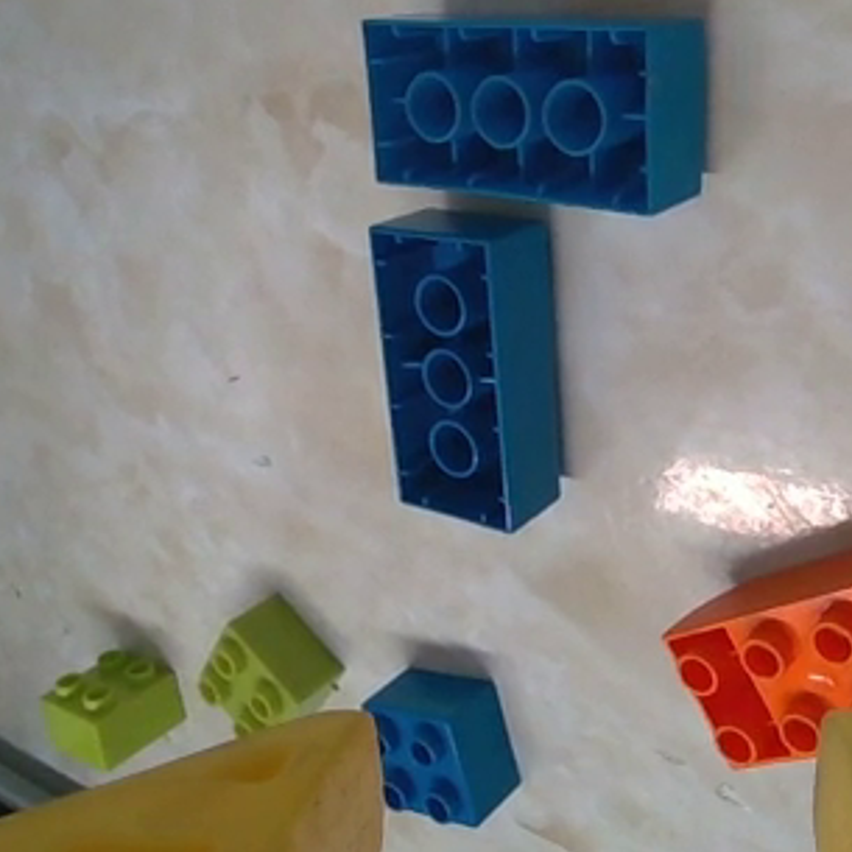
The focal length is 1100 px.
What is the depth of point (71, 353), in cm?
34.7
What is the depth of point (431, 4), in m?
0.229
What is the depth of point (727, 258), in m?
0.210
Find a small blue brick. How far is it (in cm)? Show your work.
Location: (442, 744)
Edge pixels: (425, 671), (463, 826)
Span in pixels = √((463 - 425)² + (826 - 671)²) = 160 px
True span ≈ 4.0 cm
Depth = focal length × true span / span in pixels = 1100 × 4.0 / 160 = 27.5 cm
